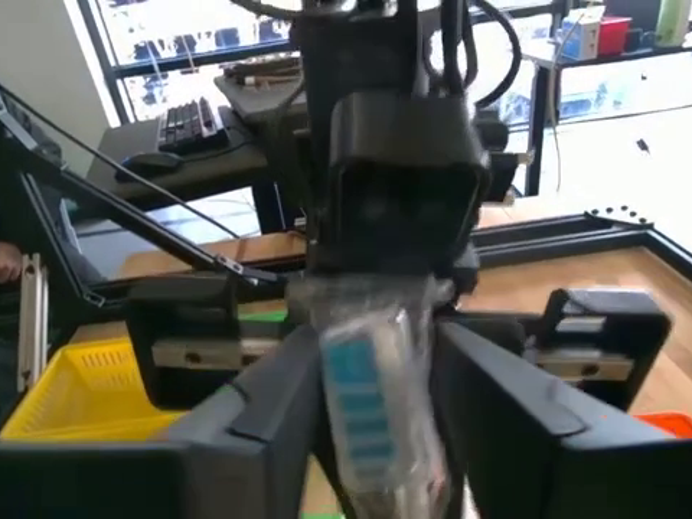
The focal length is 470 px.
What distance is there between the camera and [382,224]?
15.8 cm

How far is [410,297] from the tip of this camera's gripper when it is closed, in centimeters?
4.4

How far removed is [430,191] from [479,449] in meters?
0.084

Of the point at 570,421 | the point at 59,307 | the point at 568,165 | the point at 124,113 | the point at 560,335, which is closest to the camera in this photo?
the point at 570,421

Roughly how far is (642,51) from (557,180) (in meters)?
0.867

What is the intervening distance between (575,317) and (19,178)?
1.764 ft

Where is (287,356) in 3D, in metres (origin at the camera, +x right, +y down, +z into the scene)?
(-0.011, 0.017, 0.084)

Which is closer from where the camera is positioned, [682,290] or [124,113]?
[682,290]

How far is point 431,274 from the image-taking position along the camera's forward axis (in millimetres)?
164

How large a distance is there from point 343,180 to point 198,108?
113.9 centimetres

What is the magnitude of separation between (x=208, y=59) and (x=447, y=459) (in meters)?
3.499

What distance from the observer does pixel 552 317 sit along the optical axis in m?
0.163

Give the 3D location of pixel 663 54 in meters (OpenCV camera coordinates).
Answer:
(1.313, -0.850, 1.923)

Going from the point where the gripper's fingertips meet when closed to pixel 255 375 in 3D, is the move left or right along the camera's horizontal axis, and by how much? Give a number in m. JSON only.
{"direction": "left", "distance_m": 0.024}

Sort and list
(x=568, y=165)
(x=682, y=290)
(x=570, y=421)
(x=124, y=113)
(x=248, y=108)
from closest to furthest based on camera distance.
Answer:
(x=570, y=421) → (x=682, y=290) → (x=248, y=108) → (x=568, y=165) → (x=124, y=113)

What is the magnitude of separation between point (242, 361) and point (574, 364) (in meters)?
0.117

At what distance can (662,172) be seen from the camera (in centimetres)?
275.0

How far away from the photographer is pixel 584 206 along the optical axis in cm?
65.4

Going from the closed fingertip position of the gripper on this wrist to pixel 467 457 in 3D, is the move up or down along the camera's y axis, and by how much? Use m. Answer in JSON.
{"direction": "down", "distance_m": 0.020}

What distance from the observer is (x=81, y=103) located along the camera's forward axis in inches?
116.73

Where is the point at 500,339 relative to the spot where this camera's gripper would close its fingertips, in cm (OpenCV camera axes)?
(3.8, 0.6, 3.3)

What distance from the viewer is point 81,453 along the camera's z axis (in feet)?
0.111

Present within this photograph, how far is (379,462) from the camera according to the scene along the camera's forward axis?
0.100 m

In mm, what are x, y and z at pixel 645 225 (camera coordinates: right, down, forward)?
(375, -43, 586)

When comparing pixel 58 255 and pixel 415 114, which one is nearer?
pixel 415 114

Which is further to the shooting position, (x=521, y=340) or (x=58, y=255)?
(x=58, y=255)

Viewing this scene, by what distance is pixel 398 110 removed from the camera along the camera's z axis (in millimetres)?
146
